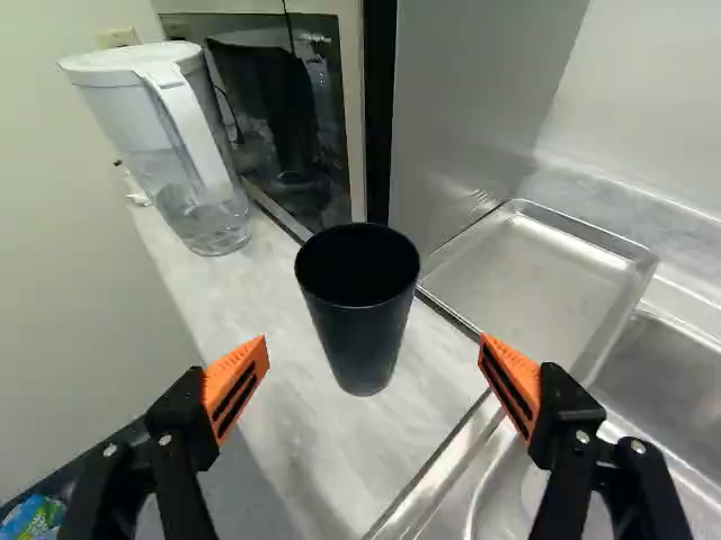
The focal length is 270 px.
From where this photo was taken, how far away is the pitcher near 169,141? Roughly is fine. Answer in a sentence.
The depth of the pitcher near 169,141 is 29 centimetres.
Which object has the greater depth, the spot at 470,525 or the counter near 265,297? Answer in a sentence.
Depth comparison of the spot at 470,525 and the counter near 265,297: the farther is the counter near 265,297.
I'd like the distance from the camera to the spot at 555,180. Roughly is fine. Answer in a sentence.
The camera depth at the spot at 555,180 is 47 centimetres.
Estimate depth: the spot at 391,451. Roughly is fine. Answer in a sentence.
The spot at 391,451 lies at roughly 25 centimetres from the camera.
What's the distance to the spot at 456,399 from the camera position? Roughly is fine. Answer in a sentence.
The camera is separated from the spot at 456,399 by 28 centimetres.
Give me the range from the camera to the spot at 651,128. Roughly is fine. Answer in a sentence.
The image puts the spot at 651,128 at a depth of 36 centimetres.
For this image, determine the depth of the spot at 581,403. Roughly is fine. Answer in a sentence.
The camera is separated from the spot at 581,403 by 11 centimetres.
